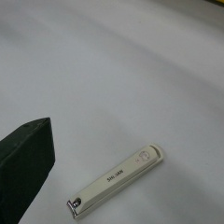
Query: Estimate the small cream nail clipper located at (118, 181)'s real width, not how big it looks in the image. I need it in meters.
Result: I'd put it at 0.014 m.
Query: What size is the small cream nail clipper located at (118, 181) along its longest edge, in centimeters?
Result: around 7.1 cm
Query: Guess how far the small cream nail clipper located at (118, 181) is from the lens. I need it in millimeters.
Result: Estimated at 130 mm.
